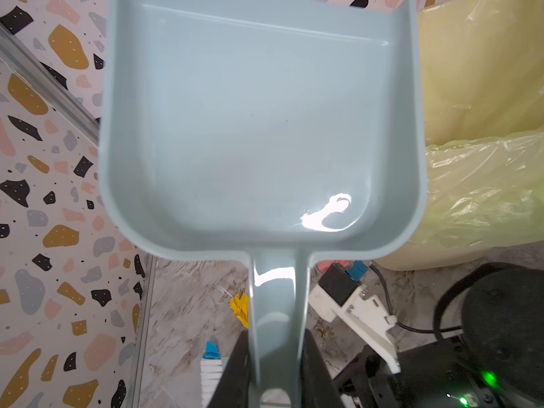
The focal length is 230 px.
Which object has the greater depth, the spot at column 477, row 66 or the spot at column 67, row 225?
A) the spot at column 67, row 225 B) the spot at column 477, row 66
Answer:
A
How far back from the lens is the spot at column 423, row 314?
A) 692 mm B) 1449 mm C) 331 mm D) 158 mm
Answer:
C
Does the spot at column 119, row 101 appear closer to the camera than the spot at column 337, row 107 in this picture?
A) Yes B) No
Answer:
A
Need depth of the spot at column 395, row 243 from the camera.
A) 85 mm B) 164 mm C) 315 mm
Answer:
A
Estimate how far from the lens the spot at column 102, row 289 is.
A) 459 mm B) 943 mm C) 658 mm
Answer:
A
